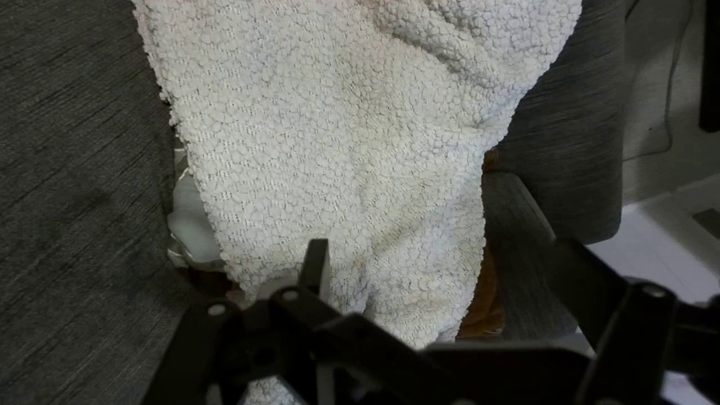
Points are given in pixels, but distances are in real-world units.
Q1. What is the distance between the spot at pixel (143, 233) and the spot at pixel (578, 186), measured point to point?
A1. 702 millimetres

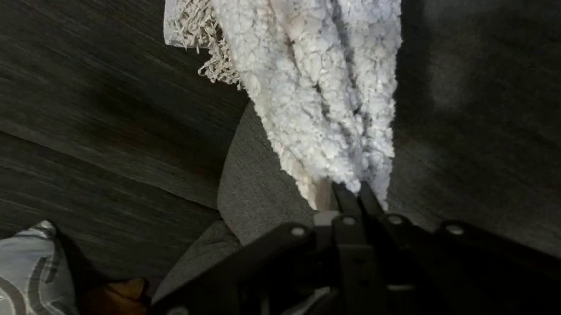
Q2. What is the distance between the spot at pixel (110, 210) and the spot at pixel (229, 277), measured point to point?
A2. 705 millimetres

